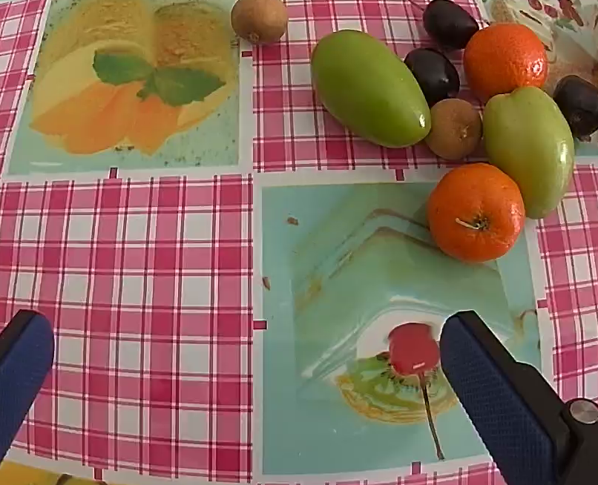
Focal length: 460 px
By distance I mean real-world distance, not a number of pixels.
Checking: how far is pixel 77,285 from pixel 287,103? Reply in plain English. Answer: Taking depth into account, pixel 77,285 and pixel 287,103 are 4.8 inches apart.
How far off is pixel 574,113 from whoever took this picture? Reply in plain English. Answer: The z-distance from the camera to pixel 574,113 is 7.0 inches.
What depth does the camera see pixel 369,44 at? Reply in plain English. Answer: The distance from the camera to pixel 369,44 is 6.6 inches.
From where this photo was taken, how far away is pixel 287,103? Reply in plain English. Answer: Pixel 287,103 sits 7.7 inches from the camera.
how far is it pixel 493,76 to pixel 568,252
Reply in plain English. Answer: A string stretched from pixel 493,76 to pixel 568,252 would measure 3.3 inches.
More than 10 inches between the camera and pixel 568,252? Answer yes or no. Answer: no
